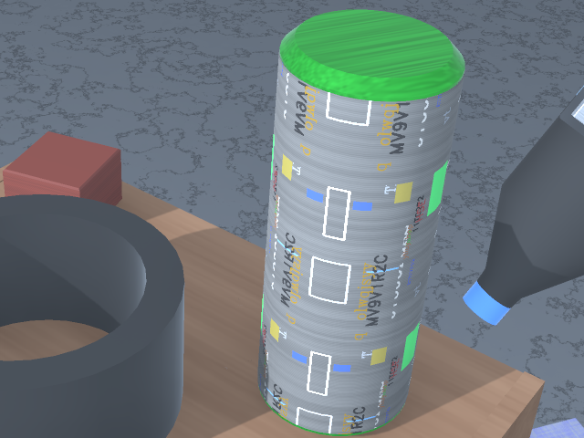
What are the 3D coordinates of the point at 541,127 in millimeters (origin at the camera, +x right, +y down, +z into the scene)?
(696, -256, 2956)

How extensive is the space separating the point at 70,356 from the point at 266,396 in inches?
3.05

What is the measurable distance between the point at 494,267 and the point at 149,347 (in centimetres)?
44.2

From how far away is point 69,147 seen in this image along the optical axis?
44.8 cm

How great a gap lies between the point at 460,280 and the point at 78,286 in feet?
6.595

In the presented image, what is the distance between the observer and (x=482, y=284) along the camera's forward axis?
2.394 ft

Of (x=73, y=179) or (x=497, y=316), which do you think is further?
(x=497, y=316)

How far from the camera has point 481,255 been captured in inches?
95.47

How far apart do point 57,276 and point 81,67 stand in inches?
108.99

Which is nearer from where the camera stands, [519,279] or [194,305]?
[194,305]

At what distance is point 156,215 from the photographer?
457 millimetres

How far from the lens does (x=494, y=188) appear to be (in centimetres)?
267.1

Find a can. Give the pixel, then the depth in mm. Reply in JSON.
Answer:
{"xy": [353, 214], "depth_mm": 302}

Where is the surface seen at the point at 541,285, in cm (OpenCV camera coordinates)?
(16.8, 4.4, 71.2)

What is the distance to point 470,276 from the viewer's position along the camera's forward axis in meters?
2.358

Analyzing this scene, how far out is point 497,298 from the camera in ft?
2.375

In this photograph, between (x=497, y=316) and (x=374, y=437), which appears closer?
(x=374, y=437)

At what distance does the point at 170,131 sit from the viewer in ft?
9.171
